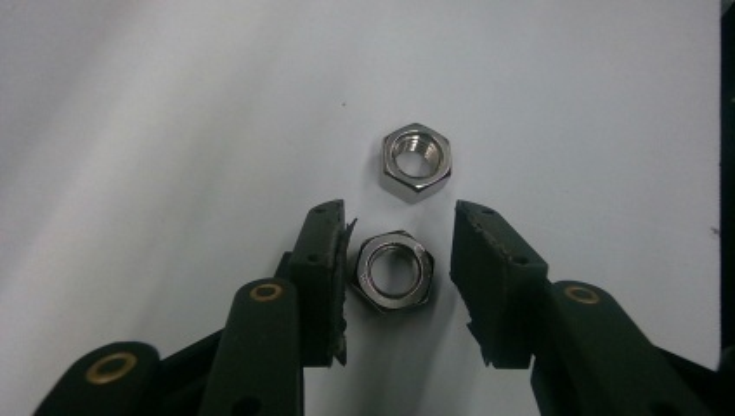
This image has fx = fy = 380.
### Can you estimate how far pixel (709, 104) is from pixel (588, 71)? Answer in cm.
around 4.7 centimeters

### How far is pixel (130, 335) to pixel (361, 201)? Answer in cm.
around 7.7 centimeters

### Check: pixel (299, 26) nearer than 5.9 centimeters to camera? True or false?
false

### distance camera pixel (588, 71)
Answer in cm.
around 14.4 centimeters

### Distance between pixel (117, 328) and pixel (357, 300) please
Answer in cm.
around 6.9 centimeters

